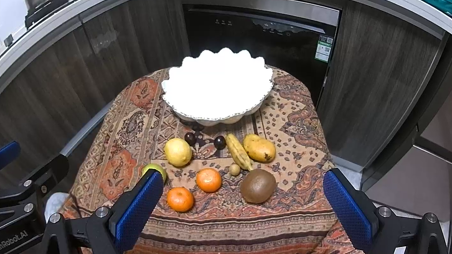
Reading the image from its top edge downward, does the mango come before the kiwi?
yes
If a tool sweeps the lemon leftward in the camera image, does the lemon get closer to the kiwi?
no
